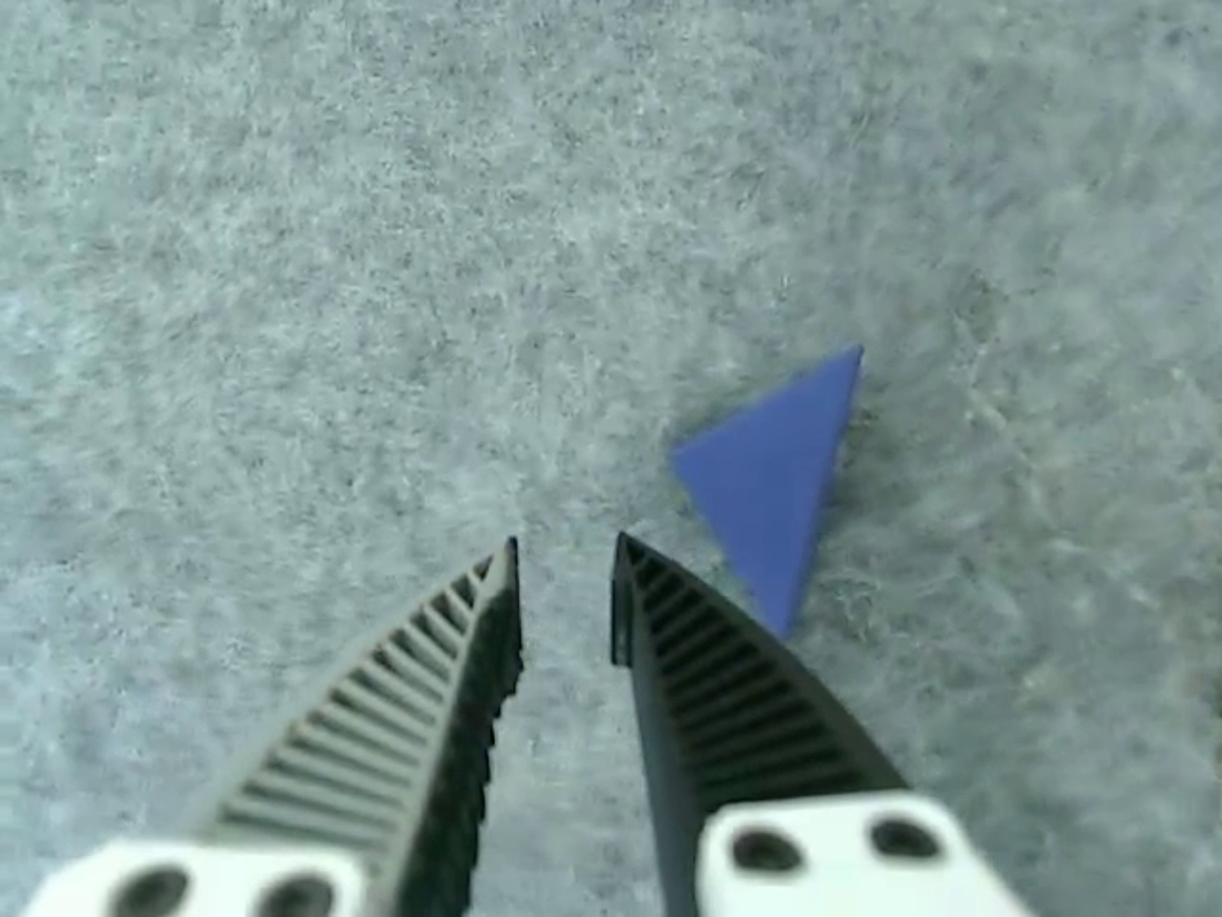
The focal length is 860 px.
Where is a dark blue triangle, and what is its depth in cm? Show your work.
Location: (774, 476)
Edges: (673, 457), (829, 496)
Apparent span = √((829 − 673)² + (496 − 457)²) = 161 px
Actual span ≈ 3.4 cm
Distance = focal length × actual span / apparent span = 860 × 3.4 / 161 = 18.2 cm
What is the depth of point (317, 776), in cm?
8.4
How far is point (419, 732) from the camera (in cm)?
9.0
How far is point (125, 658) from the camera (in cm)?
19.4
